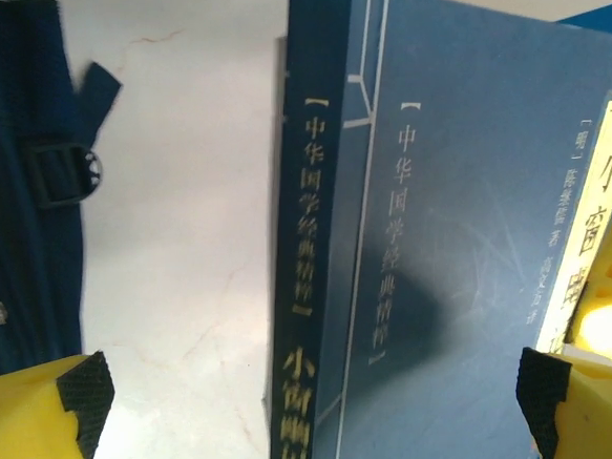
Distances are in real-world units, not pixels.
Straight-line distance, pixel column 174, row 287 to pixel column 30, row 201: 144 mm.
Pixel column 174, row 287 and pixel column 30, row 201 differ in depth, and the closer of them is pixel column 30, row 201.
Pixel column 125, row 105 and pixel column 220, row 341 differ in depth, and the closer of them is pixel column 125, row 105.
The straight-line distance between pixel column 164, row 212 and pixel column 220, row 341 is 126 mm.
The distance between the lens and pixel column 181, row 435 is 326 mm.
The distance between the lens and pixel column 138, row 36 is 316 mm.
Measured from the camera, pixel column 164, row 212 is 326 mm away.
